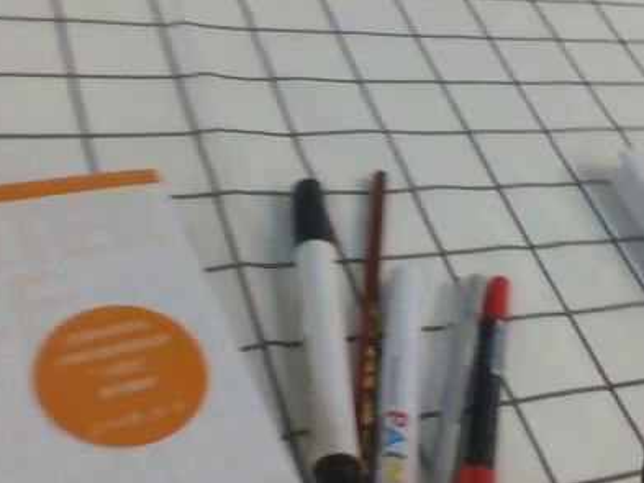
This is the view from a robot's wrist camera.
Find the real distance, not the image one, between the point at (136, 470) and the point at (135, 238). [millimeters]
90 mm.
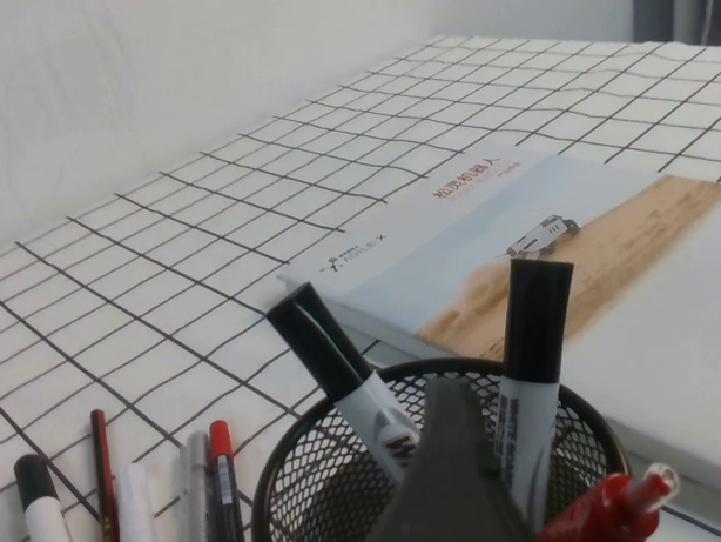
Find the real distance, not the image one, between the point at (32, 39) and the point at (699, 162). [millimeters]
515 mm.
